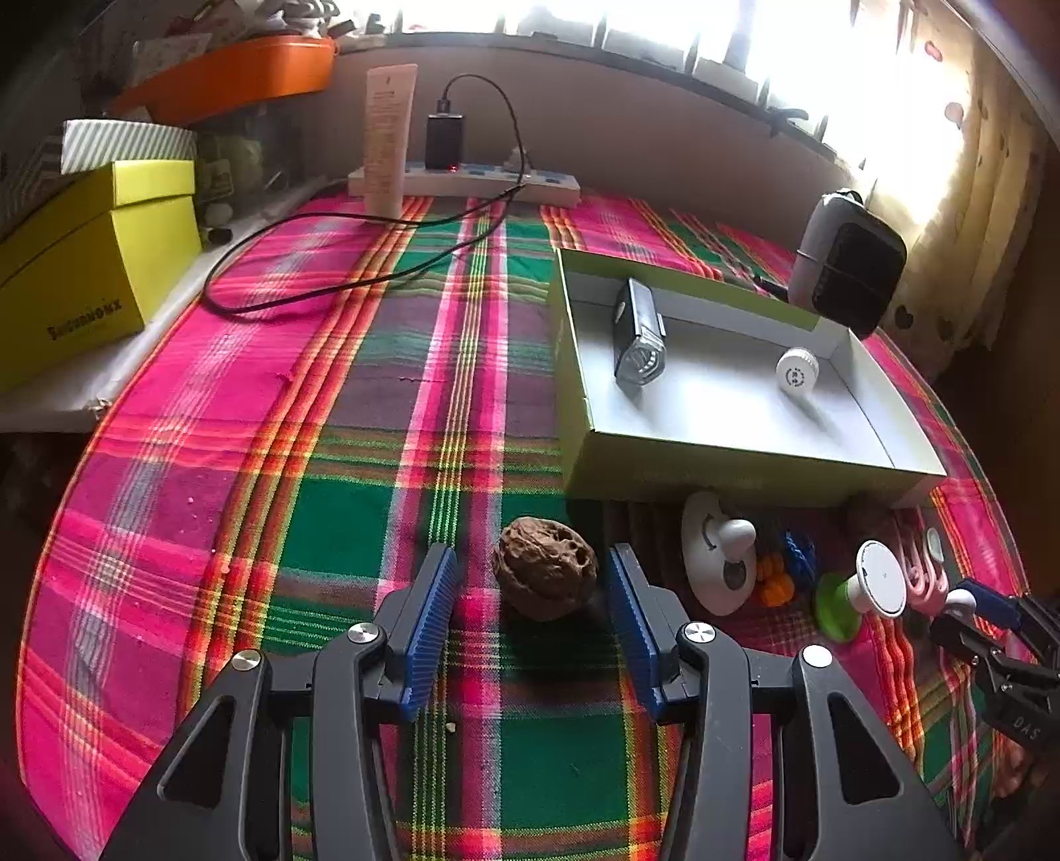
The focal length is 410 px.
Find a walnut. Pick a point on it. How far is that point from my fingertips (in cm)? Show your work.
Where the fingertips would meet: pixel (528, 555), depth ≈ 13.1 cm
Walnut: pixel (545, 567), depth ≈ 10.4 cm
Ahead = object depth − fingertip depth = 10.4 − 13.1 = -2.7 cm
Right of the fingertips ≈ 0.4 cm
Down from the fingertips ≈ -0.4 cm
Total distance = √(ahead² + right² + down²) = √((-2.7)² + 0.4² + (-0.4)²) = 2.8 cm
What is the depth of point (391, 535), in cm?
12.9
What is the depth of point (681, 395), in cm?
19.6
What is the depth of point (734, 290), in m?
0.23
